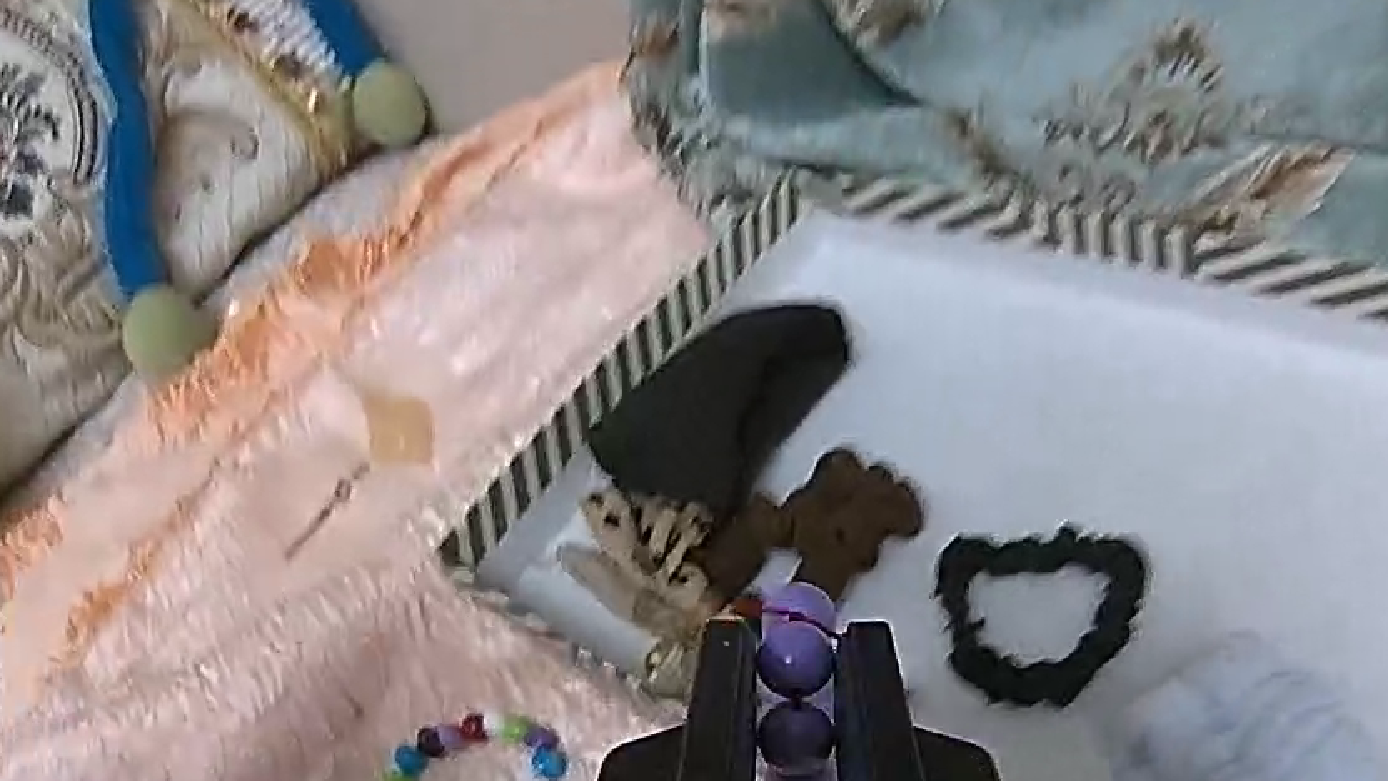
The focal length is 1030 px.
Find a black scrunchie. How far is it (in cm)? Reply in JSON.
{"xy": [1118, 563], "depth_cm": 28.2}
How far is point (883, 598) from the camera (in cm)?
31.2
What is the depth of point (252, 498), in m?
0.459
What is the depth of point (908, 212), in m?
0.414
